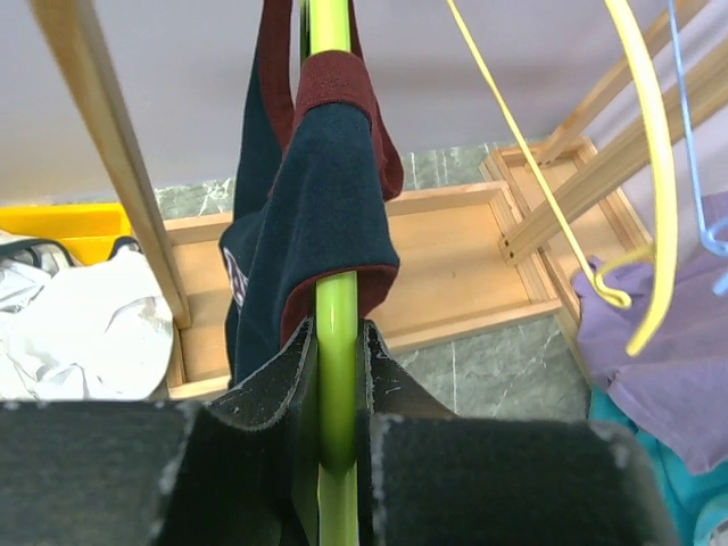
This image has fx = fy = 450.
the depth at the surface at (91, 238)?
59.4 centimetres.
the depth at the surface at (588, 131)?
87.2 centimetres.
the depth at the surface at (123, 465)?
3.1 centimetres.
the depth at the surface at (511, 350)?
69.4 centimetres.
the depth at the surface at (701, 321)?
53.3 centimetres.
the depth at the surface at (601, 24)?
65.8 centimetres.
